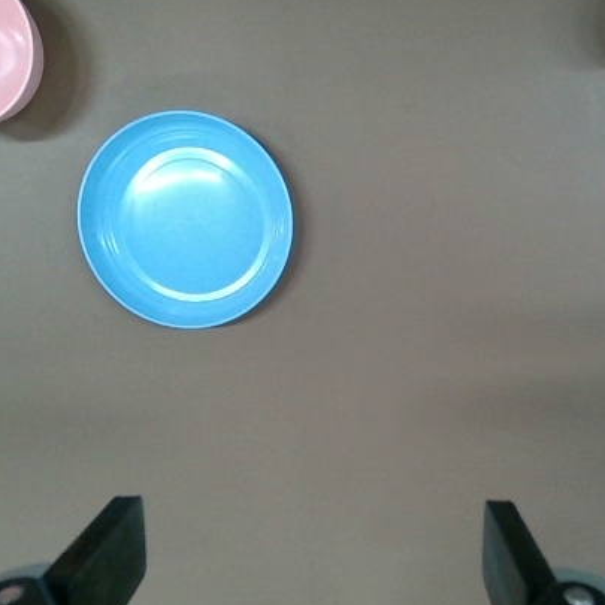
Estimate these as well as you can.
Sideways move to line up with the light blue plate near <187, 217>, please.
(A) left by 14.6 cm
(B) right by 14.6 cm
(A) left by 14.6 cm
Using the camera on my hand, how far up or down is the light blue plate near <187, 217> from where I point?
(A) up by 9.7 cm
(B) down by 9.7 cm
(A) up by 9.7 cm
